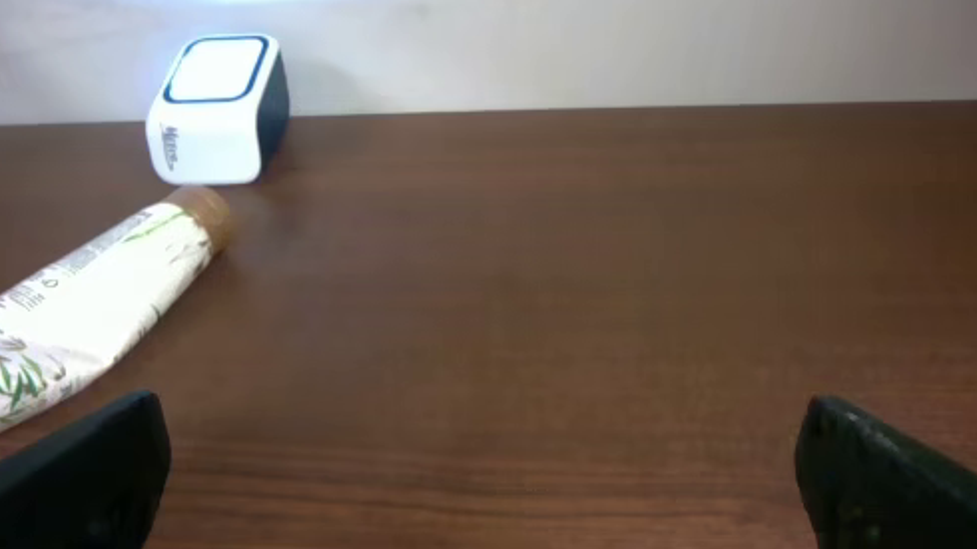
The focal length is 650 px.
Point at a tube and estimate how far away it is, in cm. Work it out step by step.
Position in the image: (52, 332)
Opposite edges: (11, 290), (75, 392)
Span in pixels = √((75 − 11)² + (392 − 290)²) = 120 px
True span ≈ 6.4 cm
Depth = focal length × true span ÷ span in pixels = 650 × 6.4 ÷ 120 = 34.7 cm
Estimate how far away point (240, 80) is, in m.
0.524
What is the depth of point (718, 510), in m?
0.260
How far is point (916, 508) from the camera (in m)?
0.070
